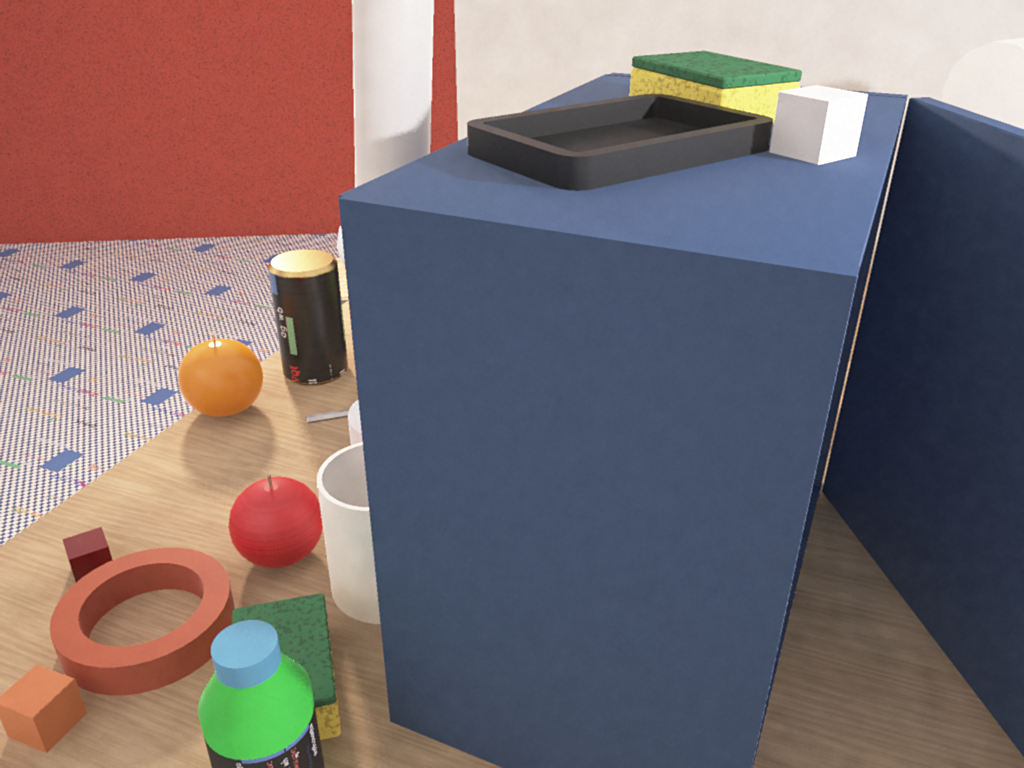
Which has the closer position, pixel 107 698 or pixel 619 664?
pixel 619 664

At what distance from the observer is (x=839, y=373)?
2.086ft

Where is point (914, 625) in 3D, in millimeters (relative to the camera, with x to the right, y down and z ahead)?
(268, 161, 565)

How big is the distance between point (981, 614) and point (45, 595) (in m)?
0.608

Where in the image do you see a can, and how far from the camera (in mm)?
(309, 316), 808 mm

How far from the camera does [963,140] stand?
491 millimetres

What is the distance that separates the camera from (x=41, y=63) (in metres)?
3.485

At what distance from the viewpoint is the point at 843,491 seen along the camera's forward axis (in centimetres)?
65.5

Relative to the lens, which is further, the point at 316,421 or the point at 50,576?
the point at 316,421

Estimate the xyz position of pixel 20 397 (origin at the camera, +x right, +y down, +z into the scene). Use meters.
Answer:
(-1.521, 0.042, 2.621)

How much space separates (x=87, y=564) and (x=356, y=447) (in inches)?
8.12

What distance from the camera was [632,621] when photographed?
1.246 feet

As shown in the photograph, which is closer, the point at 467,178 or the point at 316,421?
the point at 467,178

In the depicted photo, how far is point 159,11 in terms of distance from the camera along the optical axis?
3439 mm

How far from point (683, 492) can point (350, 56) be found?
364.2 centimetres

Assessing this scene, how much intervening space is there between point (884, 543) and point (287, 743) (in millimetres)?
426

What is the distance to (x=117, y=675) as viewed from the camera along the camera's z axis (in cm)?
50.5

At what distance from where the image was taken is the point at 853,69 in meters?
1.034
